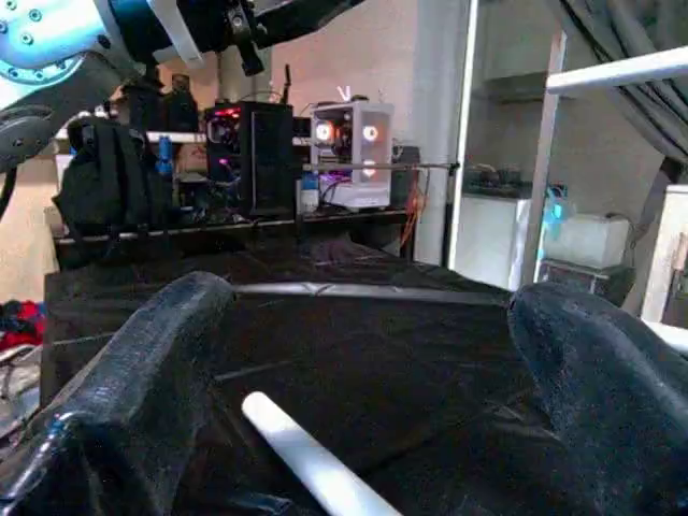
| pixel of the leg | <313, 463> |
